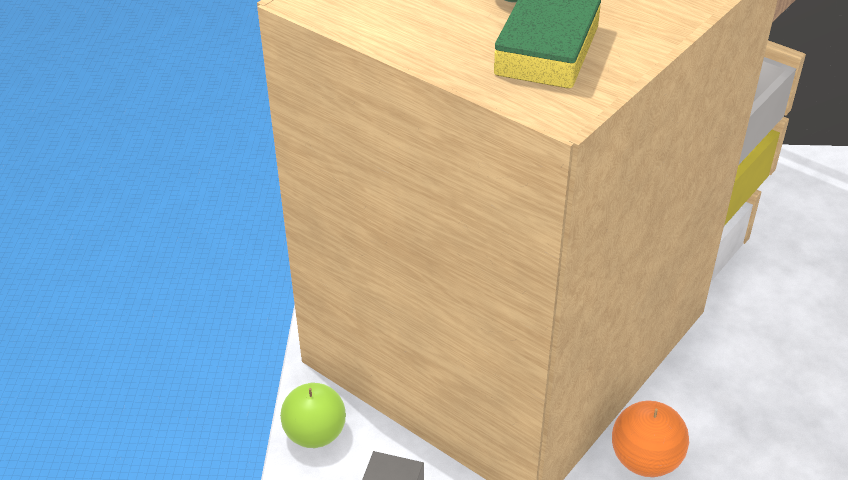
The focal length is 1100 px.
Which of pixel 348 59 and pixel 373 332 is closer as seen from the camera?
pixel 348 59

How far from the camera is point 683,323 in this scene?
3.752 feet

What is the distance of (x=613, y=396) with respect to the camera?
104.9cm

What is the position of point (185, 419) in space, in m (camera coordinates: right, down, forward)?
(-0.414, 0.311, 1.902)

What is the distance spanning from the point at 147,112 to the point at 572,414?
6.033 feet

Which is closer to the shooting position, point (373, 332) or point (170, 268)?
point (373, 332)

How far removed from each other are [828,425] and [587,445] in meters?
0.243

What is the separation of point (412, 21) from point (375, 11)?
3.3cm

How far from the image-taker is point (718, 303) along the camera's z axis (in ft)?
3.943

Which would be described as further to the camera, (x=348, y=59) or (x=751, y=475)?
(x=751, y=475)

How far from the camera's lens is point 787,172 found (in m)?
1.368

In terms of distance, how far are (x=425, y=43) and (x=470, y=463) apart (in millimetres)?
421

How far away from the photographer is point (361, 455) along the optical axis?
1056 millimetres

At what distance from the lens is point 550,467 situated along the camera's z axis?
983 mm

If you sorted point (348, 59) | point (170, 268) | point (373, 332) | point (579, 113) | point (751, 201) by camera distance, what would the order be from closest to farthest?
1. point (579, 113)
2. point (348, 59)
3. point (373, 332)
4. point (751, 201)
5. point (170, 268)

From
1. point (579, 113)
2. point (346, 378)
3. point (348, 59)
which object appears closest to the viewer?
point (579, 113)

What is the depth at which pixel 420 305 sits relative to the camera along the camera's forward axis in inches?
37.15

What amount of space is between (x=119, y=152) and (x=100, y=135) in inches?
3.35

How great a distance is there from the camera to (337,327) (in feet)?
3.467

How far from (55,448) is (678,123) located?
53.78 inches

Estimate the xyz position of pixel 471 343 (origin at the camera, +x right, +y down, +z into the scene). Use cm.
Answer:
(4.0, 8.7, 92.6)

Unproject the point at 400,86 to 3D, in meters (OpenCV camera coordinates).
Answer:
(-0.017, -0.112, 0.803)

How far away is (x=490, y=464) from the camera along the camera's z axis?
3.326ft
